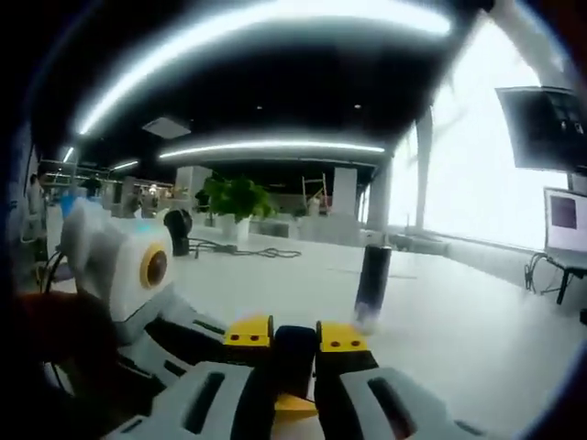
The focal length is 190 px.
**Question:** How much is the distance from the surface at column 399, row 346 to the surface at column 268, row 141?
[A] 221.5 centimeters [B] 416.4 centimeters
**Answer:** [B]

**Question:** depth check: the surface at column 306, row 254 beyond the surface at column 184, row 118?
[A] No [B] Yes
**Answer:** [A]

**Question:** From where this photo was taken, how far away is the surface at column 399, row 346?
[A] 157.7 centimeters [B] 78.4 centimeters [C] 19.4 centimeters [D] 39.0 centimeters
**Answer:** [C]

